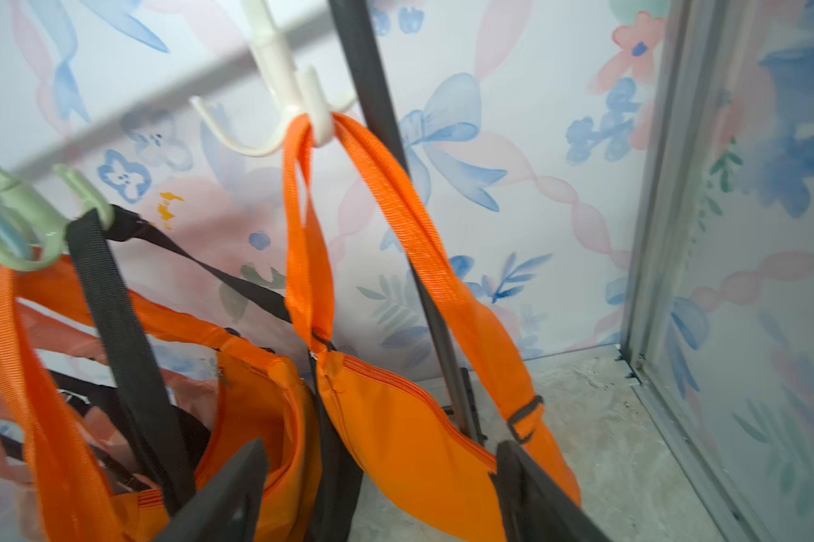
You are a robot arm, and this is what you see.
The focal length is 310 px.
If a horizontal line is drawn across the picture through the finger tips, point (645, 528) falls below it.
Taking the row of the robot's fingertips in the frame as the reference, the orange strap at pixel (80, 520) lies below it.
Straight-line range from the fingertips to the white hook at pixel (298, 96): 0.143 meters.
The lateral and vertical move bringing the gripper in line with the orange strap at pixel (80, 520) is 0.211 meters to the left and 0.148 meters down.
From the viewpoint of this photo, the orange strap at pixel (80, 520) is 0.216 meters away.
